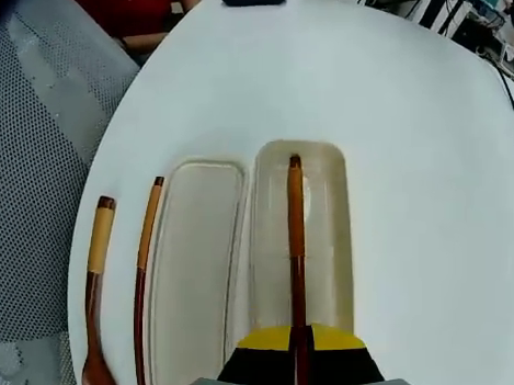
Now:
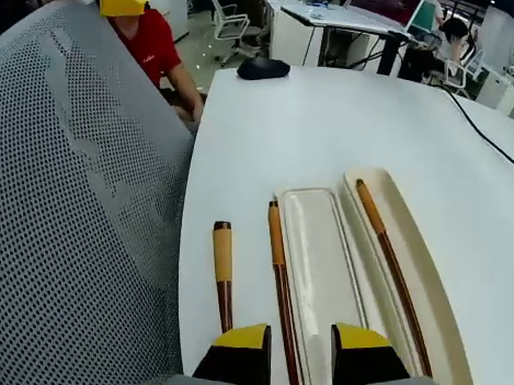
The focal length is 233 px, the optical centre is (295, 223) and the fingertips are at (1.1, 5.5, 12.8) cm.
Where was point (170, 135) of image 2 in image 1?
[111, 70]
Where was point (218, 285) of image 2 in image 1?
[88, 277]
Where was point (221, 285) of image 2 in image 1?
[91, 277]
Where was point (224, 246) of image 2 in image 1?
[101, 229]
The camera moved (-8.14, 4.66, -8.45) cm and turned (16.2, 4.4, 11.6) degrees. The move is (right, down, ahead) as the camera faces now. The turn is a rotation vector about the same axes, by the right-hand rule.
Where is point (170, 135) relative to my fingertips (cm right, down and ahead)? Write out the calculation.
Match in image 1: (111, 70)
Lens distortion: too large to triangulate
Depth ≈ 23.8 cm
Right of the camera ≈ -15.1 cm
Down from the camera ≈ -10.6 cm
Offset = (right, down, depth) - fingertips = (-15.1, -10.6, 23.8) - (1.1, 5.5, 12.8) = (-16.2, -16.1, 11.0) cm
Is that point where the fingertips would close? no
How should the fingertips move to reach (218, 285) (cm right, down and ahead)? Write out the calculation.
Match in image 1: (88, 277)
Lens distortion: too large to triangulate
Depth ≈ 16.7 cm
Right of the camera ≈ -5.9 cm
Down from the camera ≈ 4.8 cm
Offset = (right, down, depth) - fingertips = (-5.9, 4.8, 16.7) - (1.1, 5.5, 12.8) = (-7.0, -0.7, 3.9) cm
Is that point where the fingertips would close? no
